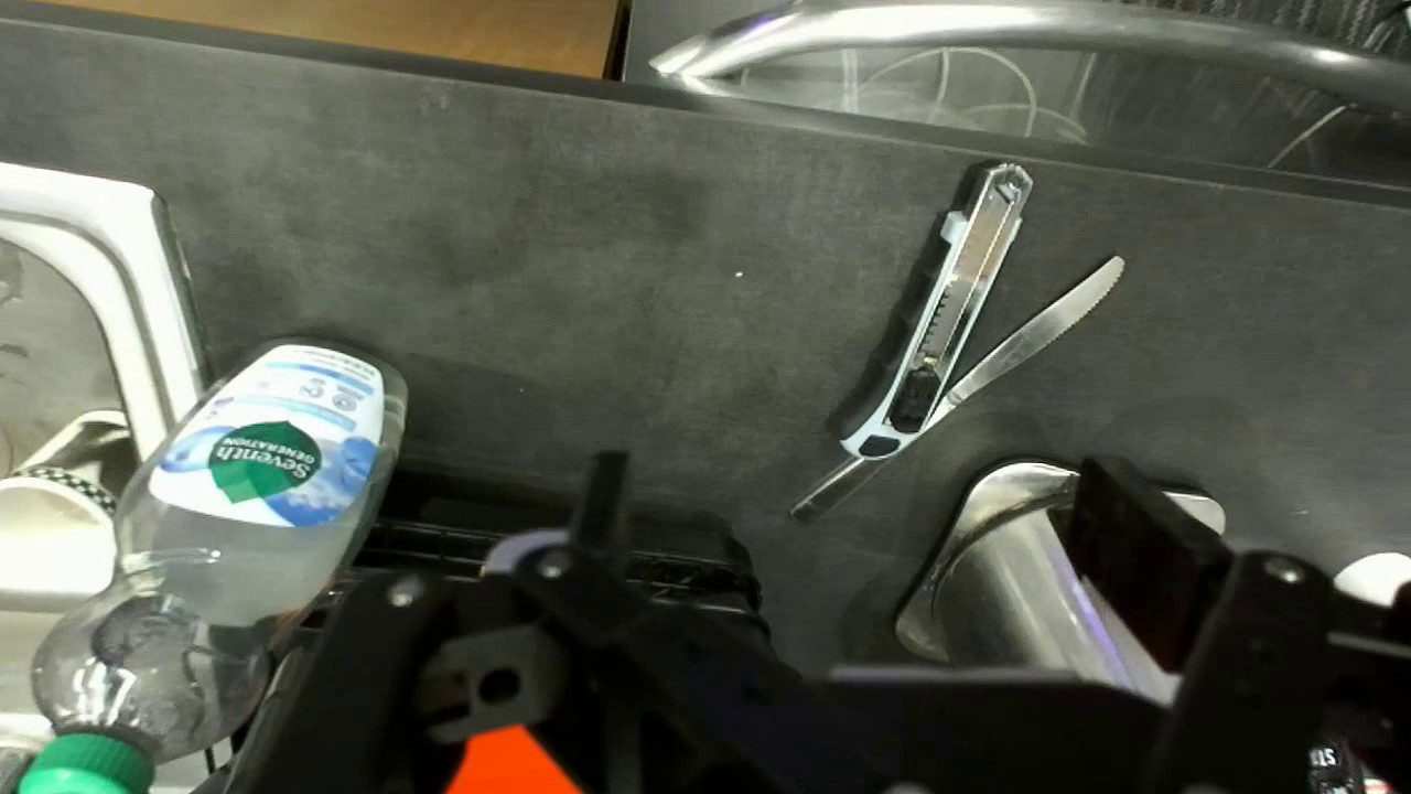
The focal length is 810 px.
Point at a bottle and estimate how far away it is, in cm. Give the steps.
Location: (247, 508)
Endpoints: (114, 522), (285, 631)
Size in pixels = √((285 − 114)² + (631 − 522)²) = 203 px
True size ≈ 7.3 cm
Depth = focal length × true size / size in pixels = 810 × 7.3 / 203 = 29.1 cm
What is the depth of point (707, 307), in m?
0.394
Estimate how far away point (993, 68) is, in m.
0.536
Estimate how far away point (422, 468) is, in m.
0.440
